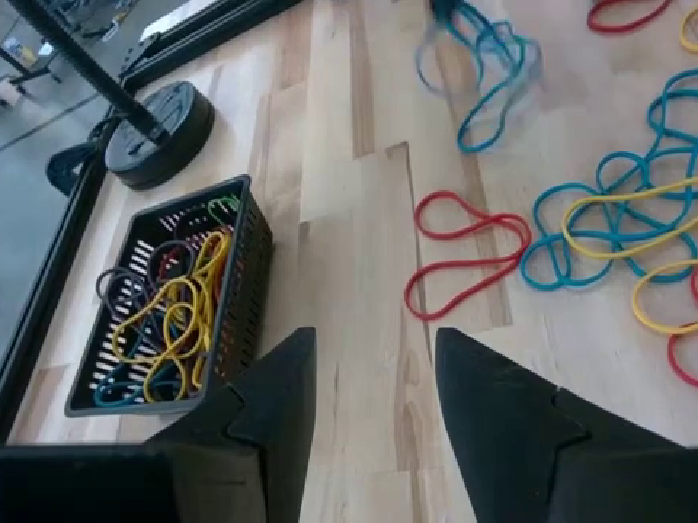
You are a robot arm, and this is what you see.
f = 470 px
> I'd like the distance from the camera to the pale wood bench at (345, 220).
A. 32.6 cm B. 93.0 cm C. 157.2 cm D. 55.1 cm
A
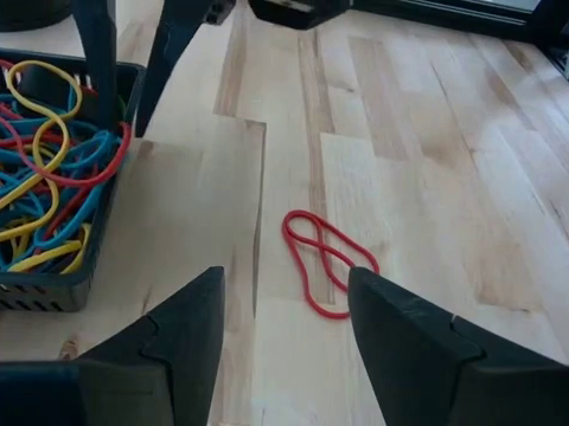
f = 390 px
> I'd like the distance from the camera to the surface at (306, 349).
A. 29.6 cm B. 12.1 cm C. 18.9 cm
C
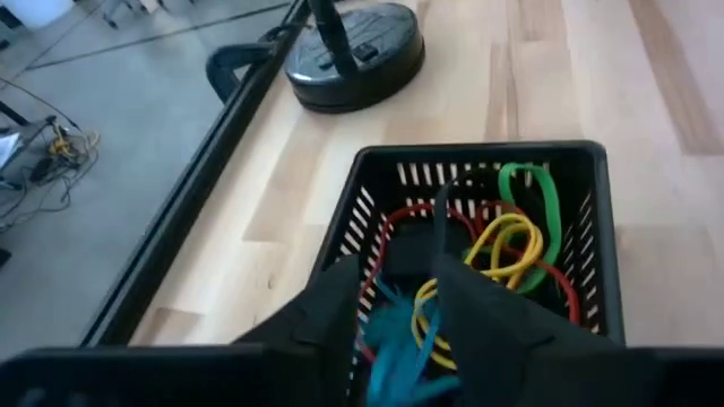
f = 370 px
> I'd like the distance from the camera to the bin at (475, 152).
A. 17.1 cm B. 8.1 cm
A
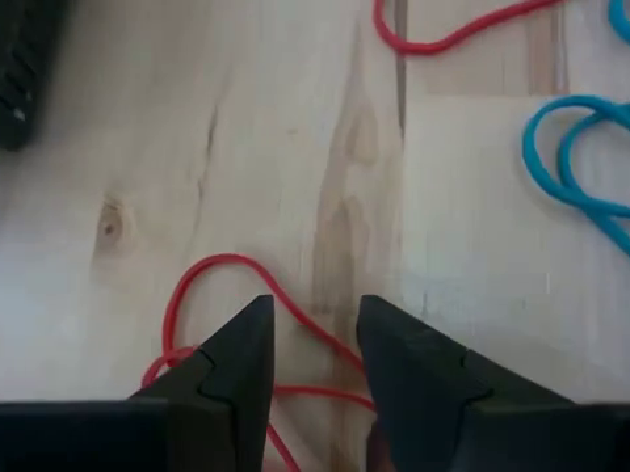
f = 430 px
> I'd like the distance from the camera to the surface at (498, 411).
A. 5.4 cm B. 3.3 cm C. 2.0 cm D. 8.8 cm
A
